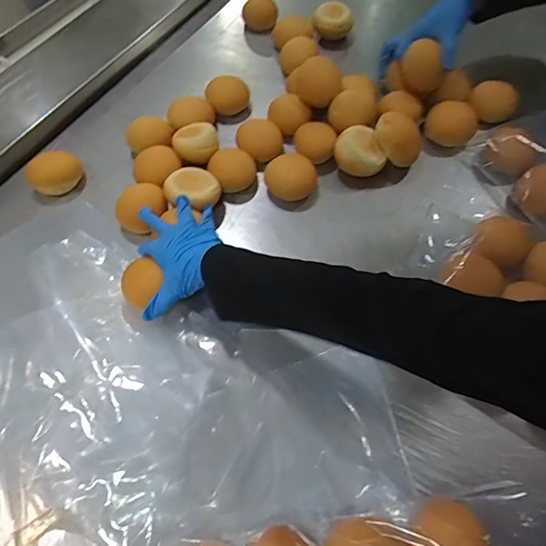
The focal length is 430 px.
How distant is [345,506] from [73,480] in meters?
0.30

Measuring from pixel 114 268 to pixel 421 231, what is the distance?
469mm

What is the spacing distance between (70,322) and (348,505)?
407 millimetres

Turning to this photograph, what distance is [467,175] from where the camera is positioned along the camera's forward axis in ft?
2.29

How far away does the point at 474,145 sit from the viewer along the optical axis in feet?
2.36

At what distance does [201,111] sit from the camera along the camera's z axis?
2.554 ft

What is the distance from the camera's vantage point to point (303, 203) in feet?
2.29

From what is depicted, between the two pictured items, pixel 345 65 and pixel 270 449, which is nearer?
pixel 270 449

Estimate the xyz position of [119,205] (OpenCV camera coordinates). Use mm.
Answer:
(-243, -107, 691)

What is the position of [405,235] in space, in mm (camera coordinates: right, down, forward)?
(202, -58, 666)

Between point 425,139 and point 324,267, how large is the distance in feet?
1.34

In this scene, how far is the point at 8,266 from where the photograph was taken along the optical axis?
0.65 m

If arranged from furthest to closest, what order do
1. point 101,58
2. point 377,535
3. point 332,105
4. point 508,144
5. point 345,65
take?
point 101,58, point 345,65, point 332,105, point 508,144, point 377,535

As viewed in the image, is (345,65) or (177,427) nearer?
(177,427)

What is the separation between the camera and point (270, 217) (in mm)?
684

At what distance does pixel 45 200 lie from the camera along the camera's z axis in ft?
2.35

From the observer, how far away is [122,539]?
1.499 ft

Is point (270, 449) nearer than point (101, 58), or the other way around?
point (270, 449)

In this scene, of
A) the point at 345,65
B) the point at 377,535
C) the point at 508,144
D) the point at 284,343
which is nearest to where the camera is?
the point at 377,535

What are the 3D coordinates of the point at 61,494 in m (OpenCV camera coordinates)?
(-0.227, 0.237, 0.466)

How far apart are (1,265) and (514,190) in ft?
2.54

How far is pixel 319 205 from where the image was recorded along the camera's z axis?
26.98 inches

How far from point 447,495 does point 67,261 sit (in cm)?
59.3
